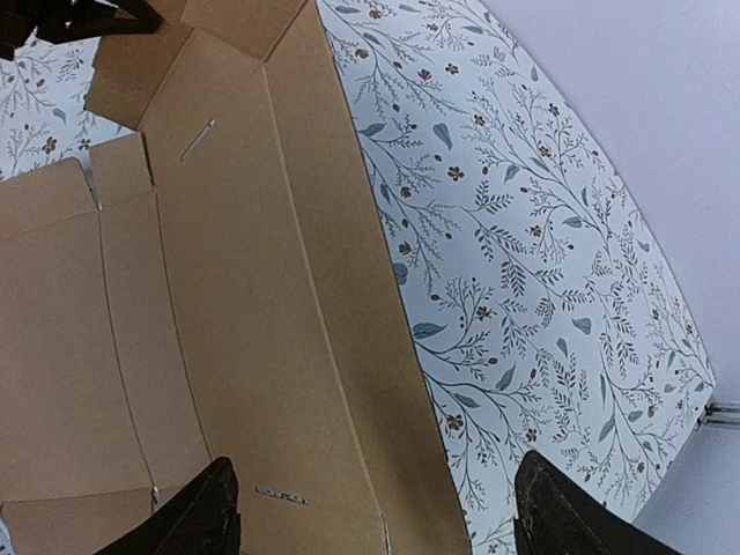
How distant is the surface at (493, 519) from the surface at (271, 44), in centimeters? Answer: Approximately 43.4 cm
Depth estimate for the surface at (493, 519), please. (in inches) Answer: Approximately 13.0 in
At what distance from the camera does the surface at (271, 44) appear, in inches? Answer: Approximately 7.2 in
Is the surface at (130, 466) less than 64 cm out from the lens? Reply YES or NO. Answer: YES
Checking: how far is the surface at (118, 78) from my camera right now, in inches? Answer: Approximately 9.4 in
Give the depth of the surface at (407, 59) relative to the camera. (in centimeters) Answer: Approximately 40.5 cm
